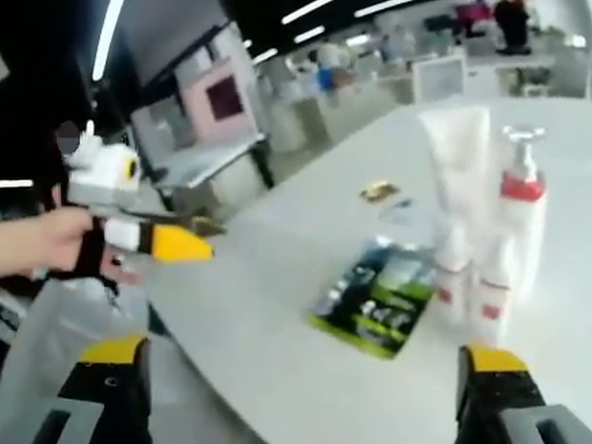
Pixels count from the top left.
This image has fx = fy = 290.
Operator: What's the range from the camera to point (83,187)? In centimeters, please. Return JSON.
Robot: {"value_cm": 22.8}
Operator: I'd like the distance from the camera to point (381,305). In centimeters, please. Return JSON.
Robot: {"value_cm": 29.0}
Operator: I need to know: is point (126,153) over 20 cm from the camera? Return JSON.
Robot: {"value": true}
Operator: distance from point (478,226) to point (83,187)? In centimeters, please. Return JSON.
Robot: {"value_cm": 35.4}
